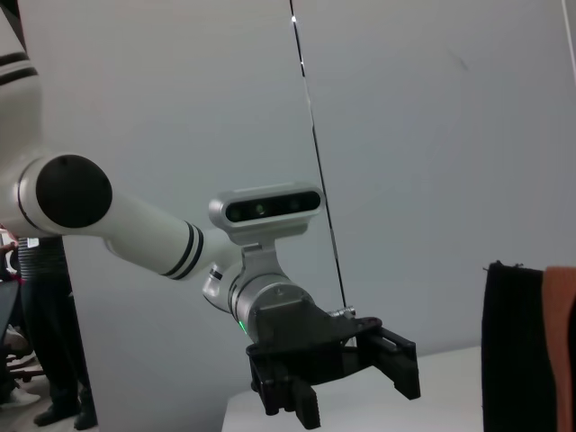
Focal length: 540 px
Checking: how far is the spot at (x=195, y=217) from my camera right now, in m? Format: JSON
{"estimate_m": 0.859}
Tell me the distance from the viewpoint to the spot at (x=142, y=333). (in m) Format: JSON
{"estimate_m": 0.847}
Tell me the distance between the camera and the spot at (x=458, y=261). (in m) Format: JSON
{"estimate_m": 0.862}
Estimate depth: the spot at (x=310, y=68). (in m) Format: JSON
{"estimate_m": 0.838}
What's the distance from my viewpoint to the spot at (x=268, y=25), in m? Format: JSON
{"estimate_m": 0.832}
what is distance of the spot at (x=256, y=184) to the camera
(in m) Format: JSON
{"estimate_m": 0.858}
